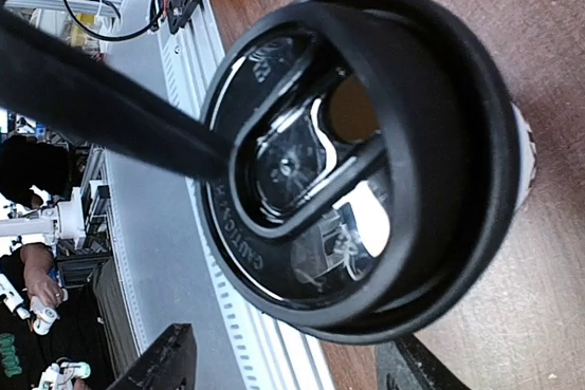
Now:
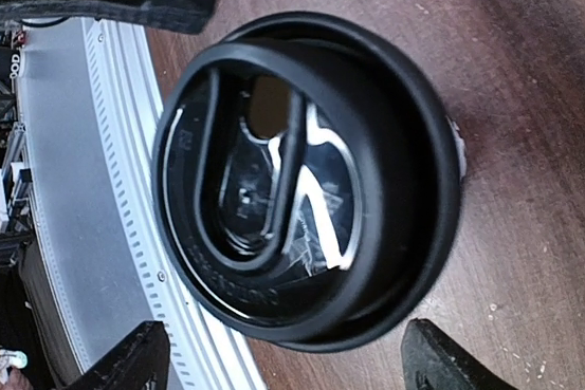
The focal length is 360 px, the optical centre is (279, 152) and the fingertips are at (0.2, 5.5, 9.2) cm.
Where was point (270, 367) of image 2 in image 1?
[346, 380]
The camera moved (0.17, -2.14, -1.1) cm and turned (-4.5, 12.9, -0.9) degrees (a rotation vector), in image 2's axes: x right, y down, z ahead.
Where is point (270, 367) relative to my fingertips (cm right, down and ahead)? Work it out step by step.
In image 1: (346, 380)
Lens distortion: too large to triangulate
Depth ~ 24.1 cm
Right of the camera ~ -0.7 cm
Down from the camera ~ 16.4 cm
From the fingertips = (right, down, depth) - fingertips = (-0.7, 16.4, 24.1) - (0.2, 5.5, 9.2) = (-0.9, 10.9, 14.9) cm
Would closing now pinch that exact spot? no
